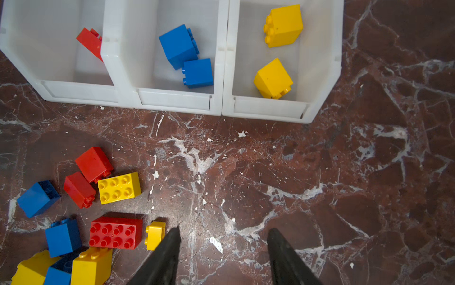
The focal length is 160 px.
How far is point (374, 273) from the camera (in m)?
0.237
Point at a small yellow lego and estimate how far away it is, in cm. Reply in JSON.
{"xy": [283, 27], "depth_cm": 21.3}
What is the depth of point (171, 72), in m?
0.245
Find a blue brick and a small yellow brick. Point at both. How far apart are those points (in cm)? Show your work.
Blue brick: at (177, 40), depth ≈ 21.3 cm
Small yellow brick: at (155, 230), depth ≈ 22.6 cm
Gap in the image plane ≈ 24.3 cm
Depth gap = 22.6 - 21.3 = 1.3 cm
Distance = sqrt(gap in the image plane^2 + depth gap^2) = sqrt(24.3^2 + 1.3^2) = 24.3 cm
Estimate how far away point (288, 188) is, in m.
0.242
